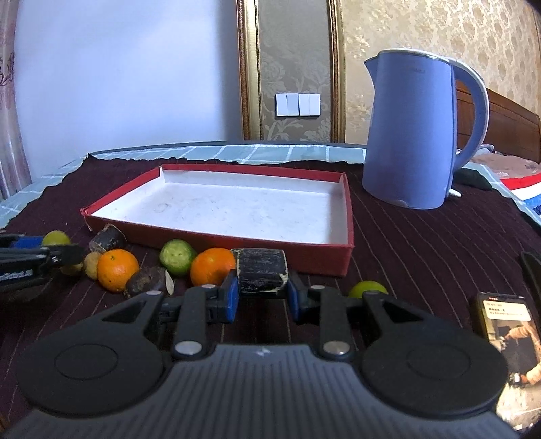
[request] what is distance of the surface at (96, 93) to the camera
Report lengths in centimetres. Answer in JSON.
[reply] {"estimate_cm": 87.2}
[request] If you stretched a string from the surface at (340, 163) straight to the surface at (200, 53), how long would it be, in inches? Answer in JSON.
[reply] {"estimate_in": 31.0}
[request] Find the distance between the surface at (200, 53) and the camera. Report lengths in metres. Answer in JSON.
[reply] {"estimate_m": 0.852}
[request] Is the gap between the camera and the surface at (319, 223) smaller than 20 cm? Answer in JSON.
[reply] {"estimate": false}
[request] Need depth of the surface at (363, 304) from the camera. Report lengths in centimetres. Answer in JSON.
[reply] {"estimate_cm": 8.2}
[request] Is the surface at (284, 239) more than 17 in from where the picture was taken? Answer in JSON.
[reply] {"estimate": false}
